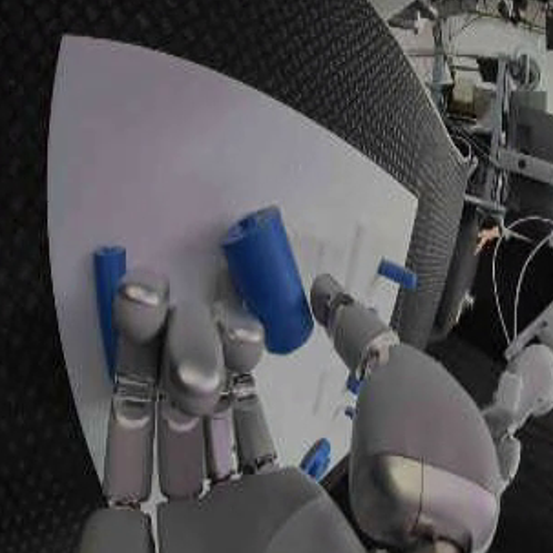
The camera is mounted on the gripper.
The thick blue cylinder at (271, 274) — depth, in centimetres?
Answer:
It's 12.2 cm away.
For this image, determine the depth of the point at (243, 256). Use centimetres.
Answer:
Roughly 12.0 cm from the viewpoint.
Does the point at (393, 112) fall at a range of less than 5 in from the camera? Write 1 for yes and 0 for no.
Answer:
0
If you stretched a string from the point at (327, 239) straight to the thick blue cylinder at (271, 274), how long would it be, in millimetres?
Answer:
Close to 92 mm.
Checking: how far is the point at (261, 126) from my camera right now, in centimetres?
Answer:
Approximately 13.8 cm.
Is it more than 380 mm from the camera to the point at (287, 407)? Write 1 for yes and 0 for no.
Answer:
0
